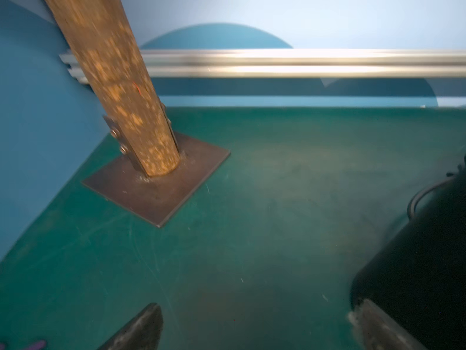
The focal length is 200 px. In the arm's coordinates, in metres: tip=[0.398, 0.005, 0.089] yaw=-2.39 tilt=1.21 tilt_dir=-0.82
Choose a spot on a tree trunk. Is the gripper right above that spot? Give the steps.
Tree trunk: at (118, 85)
Going straight down, the gripper lands at: (262, 324)
Gap right in the image ~ -0.129 m
Gap up in the image ~ 0.152 m
Image right, in the arm's axes = (cos(yaw), sin(yaw)) = (cos(-2.39), sin(-2.39)) = (-0.731, -0.683)
Image up, in the arm's axes = (-sin(yaw), cos(yaw)) = (0.683, -0.731)
Move = gap right * image right + gap up * image up = -0.129 * (-0.731, -0.683) + 0.152 * (0.683, -0.731) = (0.198, -0.023) m
Goal = tip + move = (0.398, 0.005) + (0.198, -0.023) = (0.596, -0.018) m
Distance to move = sqrt(0.198**2 + (-0.023)**2) = 0.199 m
Lined up (within 0.02 m)? 0.199 >= 0.02, so no
